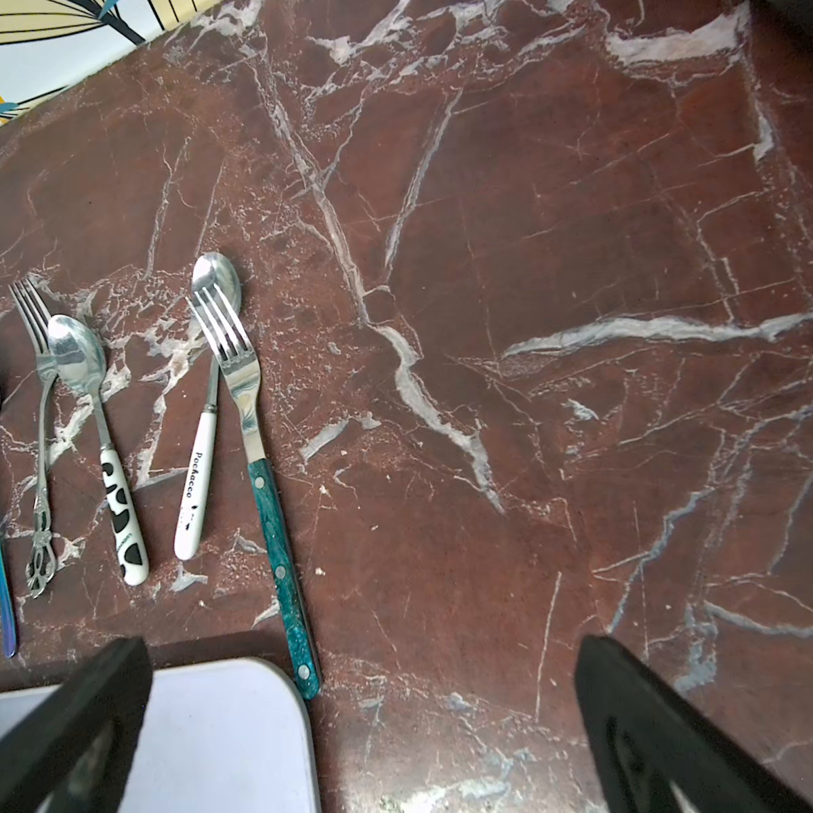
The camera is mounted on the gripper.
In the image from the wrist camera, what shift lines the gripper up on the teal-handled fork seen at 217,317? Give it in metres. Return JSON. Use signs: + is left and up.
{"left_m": 0.091, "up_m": 0.003}
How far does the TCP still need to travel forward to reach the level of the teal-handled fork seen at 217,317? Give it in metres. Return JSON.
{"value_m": 0.215}
